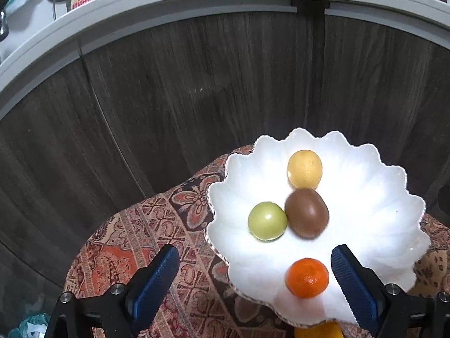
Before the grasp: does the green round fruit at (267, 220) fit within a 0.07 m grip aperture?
Yes.

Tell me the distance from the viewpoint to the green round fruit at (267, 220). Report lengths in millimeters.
235 mm, roughly.

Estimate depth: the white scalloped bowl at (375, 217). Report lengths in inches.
I'd say 10.5 in.

